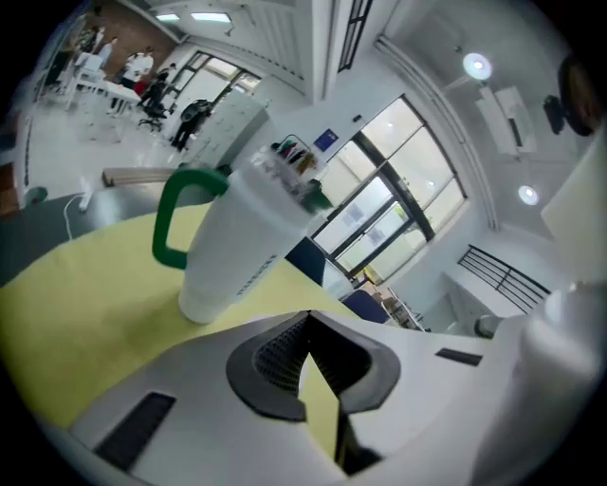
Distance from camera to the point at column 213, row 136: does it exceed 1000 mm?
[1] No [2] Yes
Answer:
2
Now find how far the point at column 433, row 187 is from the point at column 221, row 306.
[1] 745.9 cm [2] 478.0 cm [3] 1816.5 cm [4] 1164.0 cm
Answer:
2
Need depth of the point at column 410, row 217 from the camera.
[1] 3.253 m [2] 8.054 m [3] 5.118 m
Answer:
1
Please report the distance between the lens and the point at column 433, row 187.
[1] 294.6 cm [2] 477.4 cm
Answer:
1
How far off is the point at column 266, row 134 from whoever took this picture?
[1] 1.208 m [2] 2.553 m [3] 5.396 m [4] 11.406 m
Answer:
2
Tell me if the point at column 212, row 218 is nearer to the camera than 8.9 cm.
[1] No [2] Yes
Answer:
1
